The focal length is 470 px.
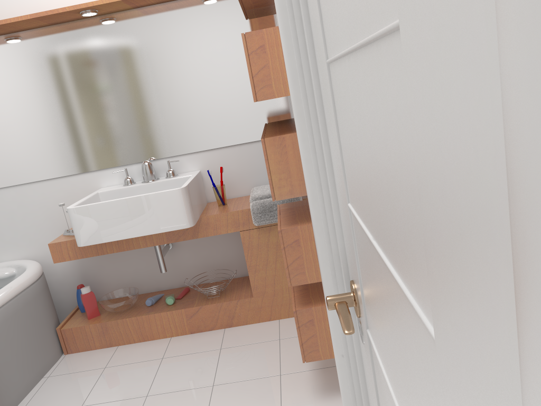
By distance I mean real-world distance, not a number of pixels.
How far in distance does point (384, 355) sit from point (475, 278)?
42cm

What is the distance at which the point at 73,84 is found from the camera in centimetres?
284

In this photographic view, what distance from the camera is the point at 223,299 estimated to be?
2.83 metres

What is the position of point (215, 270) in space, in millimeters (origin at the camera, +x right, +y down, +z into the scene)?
(-368, 449, 3126)

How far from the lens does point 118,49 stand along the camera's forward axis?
9.17ft

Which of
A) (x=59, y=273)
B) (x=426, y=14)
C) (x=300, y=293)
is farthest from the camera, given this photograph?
(x=59, y=273)

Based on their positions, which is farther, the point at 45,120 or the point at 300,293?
the point at 45,120

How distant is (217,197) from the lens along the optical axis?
9.27ft

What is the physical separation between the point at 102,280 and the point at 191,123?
1222 millimetres

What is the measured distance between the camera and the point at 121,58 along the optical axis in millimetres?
2806

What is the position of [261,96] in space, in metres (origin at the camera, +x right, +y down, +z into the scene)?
(-0.03, -0.39, 1.72)

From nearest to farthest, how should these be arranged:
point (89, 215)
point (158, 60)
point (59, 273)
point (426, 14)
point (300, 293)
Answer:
point (426, 14) < point (300, 293) < point (89, 215) < point (158, 60) < point (59, 273)

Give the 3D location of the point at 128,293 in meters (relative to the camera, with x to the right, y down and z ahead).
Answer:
(-0.93, 0.59, 3.08)

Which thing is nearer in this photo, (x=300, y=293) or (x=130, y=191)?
(x=300, y=293)

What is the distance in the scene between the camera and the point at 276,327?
2729mm

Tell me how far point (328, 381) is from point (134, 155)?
1.77 m

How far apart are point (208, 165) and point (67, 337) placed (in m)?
1.35

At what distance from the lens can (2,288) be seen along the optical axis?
2516mm

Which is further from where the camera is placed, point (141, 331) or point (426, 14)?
point (141, 331)

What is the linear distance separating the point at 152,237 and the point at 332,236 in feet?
6.46

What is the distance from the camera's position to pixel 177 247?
3.09 metres

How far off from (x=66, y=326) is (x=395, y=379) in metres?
2.76

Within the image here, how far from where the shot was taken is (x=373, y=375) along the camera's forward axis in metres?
0.77
